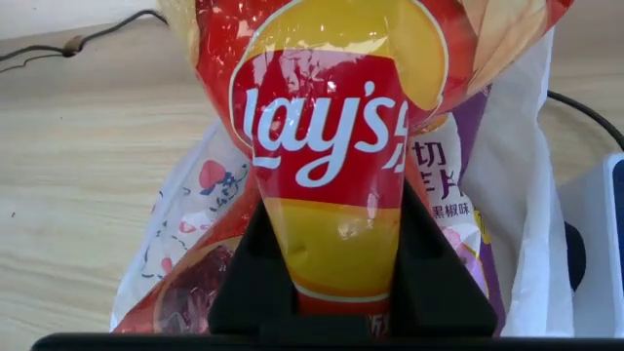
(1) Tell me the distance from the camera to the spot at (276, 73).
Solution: 6.4 cm
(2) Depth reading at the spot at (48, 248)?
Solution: 36.7 cm
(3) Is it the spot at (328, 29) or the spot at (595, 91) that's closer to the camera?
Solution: The spot at (328, 29)
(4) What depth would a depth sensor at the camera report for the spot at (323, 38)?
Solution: 6.2 cm
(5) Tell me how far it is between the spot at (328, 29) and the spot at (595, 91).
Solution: 33.7 cm
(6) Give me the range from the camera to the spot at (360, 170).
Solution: 6.4 cm
